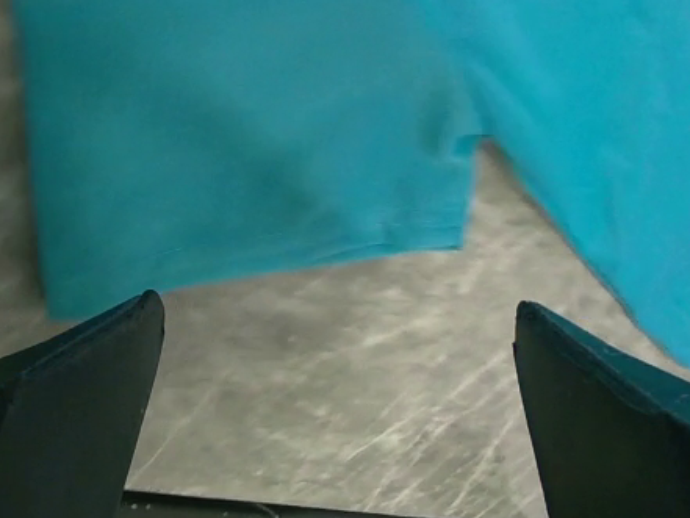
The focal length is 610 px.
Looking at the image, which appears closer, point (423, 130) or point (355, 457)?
point (423, 130)

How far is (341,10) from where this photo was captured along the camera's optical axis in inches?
6.38

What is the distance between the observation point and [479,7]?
0.622 feet

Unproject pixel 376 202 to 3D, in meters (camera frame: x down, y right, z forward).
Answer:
(-0.019, 0.011, 0.210)

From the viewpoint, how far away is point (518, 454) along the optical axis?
42.0 cm

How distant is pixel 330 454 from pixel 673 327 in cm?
29.3

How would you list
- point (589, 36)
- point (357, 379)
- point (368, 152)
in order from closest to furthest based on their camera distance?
point (368, 152) → point (589, 36) → point (357, 379)

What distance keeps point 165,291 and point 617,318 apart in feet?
1.000

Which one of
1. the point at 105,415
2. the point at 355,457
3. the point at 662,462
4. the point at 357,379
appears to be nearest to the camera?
the point at 662,462

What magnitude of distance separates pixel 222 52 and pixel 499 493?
1.274 feet

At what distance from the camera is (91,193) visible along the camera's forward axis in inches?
6.18

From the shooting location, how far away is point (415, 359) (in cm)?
29.0

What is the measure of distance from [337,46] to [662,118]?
19.8 centimetres

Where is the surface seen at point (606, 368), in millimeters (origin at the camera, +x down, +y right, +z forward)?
(18, 42, 98)

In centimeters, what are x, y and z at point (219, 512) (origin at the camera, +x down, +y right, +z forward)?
(11.0, -5.4, 27.0)

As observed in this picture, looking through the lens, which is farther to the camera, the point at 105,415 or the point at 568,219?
the point at 568,219

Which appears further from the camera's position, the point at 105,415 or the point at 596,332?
the point at 596,332

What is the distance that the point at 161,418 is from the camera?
22.3 cm

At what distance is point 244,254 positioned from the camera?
19.4 cm

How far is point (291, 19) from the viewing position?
6.17 inches

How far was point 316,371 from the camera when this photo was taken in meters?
0.255

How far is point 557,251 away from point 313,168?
0.552 ft

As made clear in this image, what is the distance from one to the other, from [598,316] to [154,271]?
288 mm
